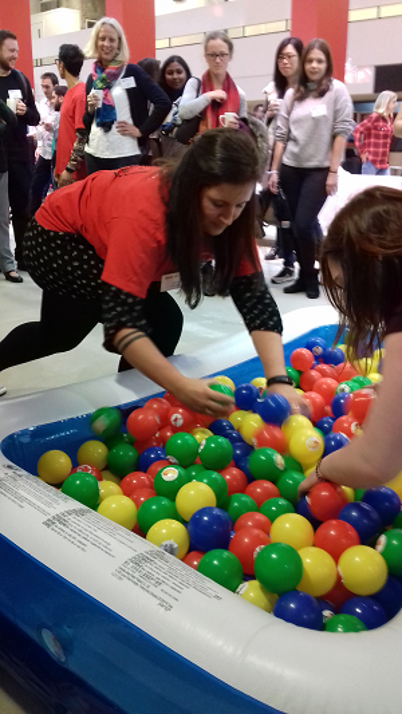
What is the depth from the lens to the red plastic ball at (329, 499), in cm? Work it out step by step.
Edges: (338, 485), (316, 518)
Real size across the line of sight ≈ 9.0 cm
Size in pixels = √((338 − 316)² + (518 − 485)²) = 40 px
Focal length ≈ 640 px
Distance = focal length × real size / size in pixels = 640 × 9.0 / 40 = 144.0 cm
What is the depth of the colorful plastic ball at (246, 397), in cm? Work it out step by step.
Edges: (246, 383), (246, 411)
Real size across the line of sight ≈ 8.8 cm
Size in pixels = 411 − 383 = 28 px
Distance = focal length × real size / size in pixels = 640 × 8.8 / 28 = 201.1 cm
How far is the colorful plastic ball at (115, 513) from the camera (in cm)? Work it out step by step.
Edges: (100, 503), (136, 522)
Real size across the line of sight ≈ 9.7 cm
Size in pixels = √((136 − 100)² + (522 − 503)²) = 41 px
Distance = focal length × real size / size in pixels = 640 × 9.7 / 41 = 151.4 cm
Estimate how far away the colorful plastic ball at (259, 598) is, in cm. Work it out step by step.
Edges: (240, 584), (274, 605)
Real size across the line of sight ≈ 7.9 cm
Size in pixels = √((274 − 240)² + (605 − 584)²) = 40 px
Distance = focal length × real size / size in pixels = 640 × 7.9 / 40 = 126.4 cm
